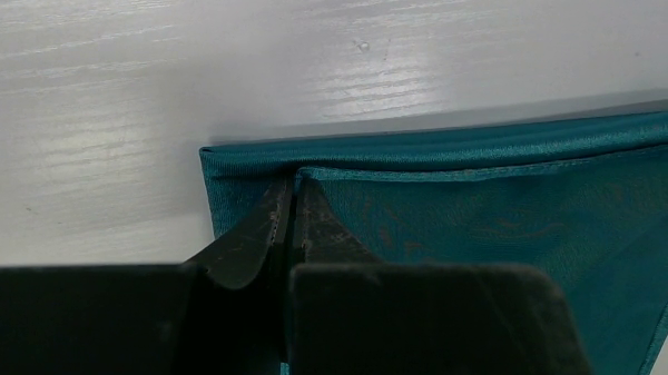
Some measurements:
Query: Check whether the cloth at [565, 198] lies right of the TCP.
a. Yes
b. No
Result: a. Yes
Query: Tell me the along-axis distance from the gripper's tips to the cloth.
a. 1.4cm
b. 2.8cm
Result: a. 1.4cm
